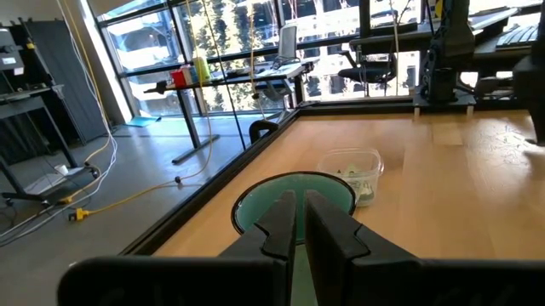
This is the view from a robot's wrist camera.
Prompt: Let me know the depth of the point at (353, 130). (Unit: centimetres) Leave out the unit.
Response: 61.0

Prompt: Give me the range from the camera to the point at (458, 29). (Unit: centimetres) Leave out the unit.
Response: 53.0

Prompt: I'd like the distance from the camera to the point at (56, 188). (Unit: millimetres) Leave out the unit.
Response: 2240

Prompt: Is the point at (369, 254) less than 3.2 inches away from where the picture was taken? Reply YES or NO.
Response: YES.

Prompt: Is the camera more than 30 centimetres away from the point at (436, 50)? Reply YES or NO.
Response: YES.

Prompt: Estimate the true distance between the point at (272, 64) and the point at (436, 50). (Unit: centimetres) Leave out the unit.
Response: 191.6

